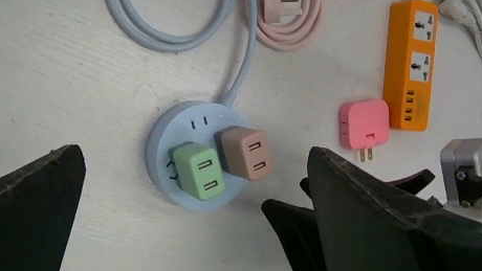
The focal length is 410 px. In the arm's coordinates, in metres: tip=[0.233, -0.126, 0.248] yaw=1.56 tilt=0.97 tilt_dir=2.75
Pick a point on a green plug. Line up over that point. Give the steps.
Green plug: at (197, 161)
Where the gripper would land: (74, 126)
Gap right in the picture ≈ 0.080 m
Gap up in the picture ≈ -0.026 m
Picture right, in the arm's axes = (cos(yaw), sin(yaw)) = (cos(1.56), sin(1.56)) = (0.011, 1.000)
Picture up, in the arm's axes = (-sin(yaw), cos(yaw)) = (-1.000, 0.011)
Move = gap right · picture right + gap up · picture up = 0.080 · (0.011, 1.000) + (-0.026) · (-1.000, 0.011) = (0.027, 0.080) m
Target = tip + move = (0.233, -0.126) + (0.027, 0.080) = (0.260, -0.046) m
Distance to move = √(0.027² + 0.080²) = 0.084 m
Lined up before the move (within 0.02 m)? 0.084 ≥ 0.02, so no
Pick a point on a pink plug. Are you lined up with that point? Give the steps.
Pink plug: at (365, 119)
Where the gripper would land: (74, 126)
Gap right in the picture ≈ 0.322 m
Gap up in the picture ≈ 0.001 m
Picture right, in the arm's axes = (cos(yaw), sin(yaw)) = (cos(1.56), sin(1.56)) = (0.011, 1.000)
Picture up, in the arm's axes = (-sin(yaw), cos(yaw)) = (-1.000, 0.011)
Move = gap right · picture right + gap up · picture up = 0.322 · (0.011, 1.000) + 0.001 · (-1.000, 0.011) = (0.003, 0.322) m
Target = tip + move = (0.233, -0.126) + (0.003, 0.322) = (0.236, 0.196) m
Distance to move = √(0.003² + 0.322²) = 0.322 m
Lined up (within 0.02 m)? 0.322 ≥ 0.02, so no
